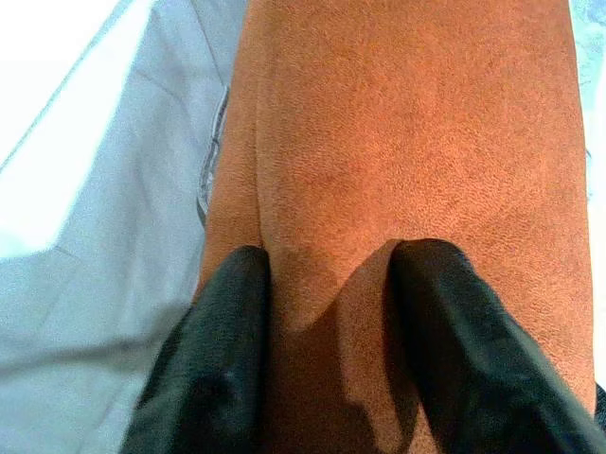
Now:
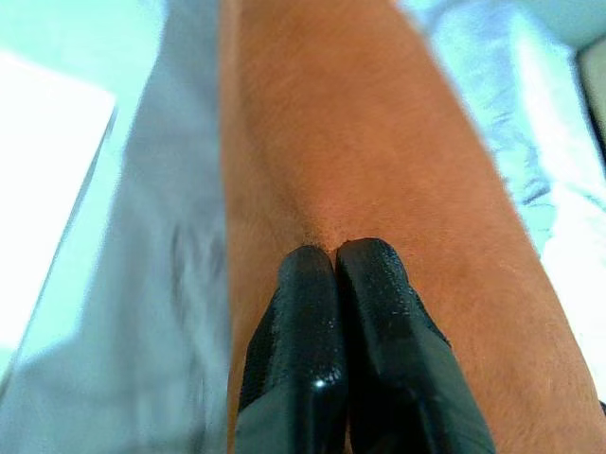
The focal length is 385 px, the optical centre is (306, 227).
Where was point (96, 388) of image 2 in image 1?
[88, 240]
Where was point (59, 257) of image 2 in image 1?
[75, 67]
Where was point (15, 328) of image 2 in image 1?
[3, 136]
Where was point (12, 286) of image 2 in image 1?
[8, 81]
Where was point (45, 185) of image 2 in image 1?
out of view
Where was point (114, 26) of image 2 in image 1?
out of view
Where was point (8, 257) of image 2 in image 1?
[9, 42]
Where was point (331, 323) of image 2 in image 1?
on the gripper
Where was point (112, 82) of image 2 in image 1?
out of view
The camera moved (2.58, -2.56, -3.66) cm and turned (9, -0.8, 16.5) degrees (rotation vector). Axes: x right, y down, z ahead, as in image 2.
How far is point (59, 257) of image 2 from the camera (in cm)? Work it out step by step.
Match in image 1: (75, 67)
Lens distortion: small
Corrected for the turn = (75, 67) rotated by (-9, 0.8, -16.5) degrees = (65, 201)
Disparity in y = 201 - 257 = -56 px
Pixels from centre = 201 - 227 = -26 px
Depth = (focal length × move down - pixels from centre × move ahead) / disparity = (385 × (-2.56) - (-26) × (-3.66)) / (-56) = (-985.6 - 95.16) / (-56) = -1080.76 / (-56) = 19.3 cm
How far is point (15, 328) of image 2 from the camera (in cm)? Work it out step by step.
Match in image 1: (3, 136)
Lens distortion: small
Corrected for the turn = (3, 136) rotated by (-9, 0.8, -16.5) degrees = (9, 284)
Disparity in y = 284 - 328 = -44 px
Pixels from centre = 284 - 227 = 57 px
Depth = (focal length × move down - pixels from centre × move ahead) / disparity = (385 × (-2.56) - 57 × (-3.66)) / (-44) = (-985.6 - (-208.62)) / (-44) = -776.98 / (-44) = 17.7 cm
